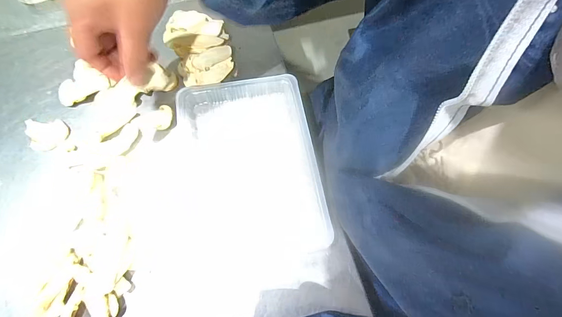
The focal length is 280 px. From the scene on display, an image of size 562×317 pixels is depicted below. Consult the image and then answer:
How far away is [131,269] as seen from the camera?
0.288 m

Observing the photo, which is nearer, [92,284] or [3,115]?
[92,284]

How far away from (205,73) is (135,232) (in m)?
0.203

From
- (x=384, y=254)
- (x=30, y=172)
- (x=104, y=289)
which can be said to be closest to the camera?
(x=384, y=254)

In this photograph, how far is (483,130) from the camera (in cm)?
16.3

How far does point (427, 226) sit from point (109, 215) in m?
0.305

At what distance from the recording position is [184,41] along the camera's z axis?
0.356m

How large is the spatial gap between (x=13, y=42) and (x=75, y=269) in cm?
33.4

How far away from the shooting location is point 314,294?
11.41 inches

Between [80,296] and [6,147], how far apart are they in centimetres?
21.2

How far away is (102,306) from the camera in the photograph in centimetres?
27.0

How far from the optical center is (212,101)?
35.5 centimetres

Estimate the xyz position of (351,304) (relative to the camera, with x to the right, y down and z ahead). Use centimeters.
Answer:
(7.1, 14.7, 28.7)

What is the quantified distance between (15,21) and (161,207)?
359 mm

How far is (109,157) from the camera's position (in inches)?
12.82

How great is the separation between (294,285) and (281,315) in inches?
1.20

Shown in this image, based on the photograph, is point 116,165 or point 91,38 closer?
point 91,38

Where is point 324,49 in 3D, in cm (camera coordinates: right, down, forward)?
(17.1, -42.3, 110.6)

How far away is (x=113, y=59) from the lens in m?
0.285

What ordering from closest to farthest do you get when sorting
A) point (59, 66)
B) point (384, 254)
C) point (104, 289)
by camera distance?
point (384, 254)
point (104, 289)
point (59, 66)

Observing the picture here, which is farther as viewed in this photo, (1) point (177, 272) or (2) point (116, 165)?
(2) point (116, 165)

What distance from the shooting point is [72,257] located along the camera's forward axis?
28.7cm

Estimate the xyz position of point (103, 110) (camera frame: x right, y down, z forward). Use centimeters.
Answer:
(-21.2, -5.7, 34.0)
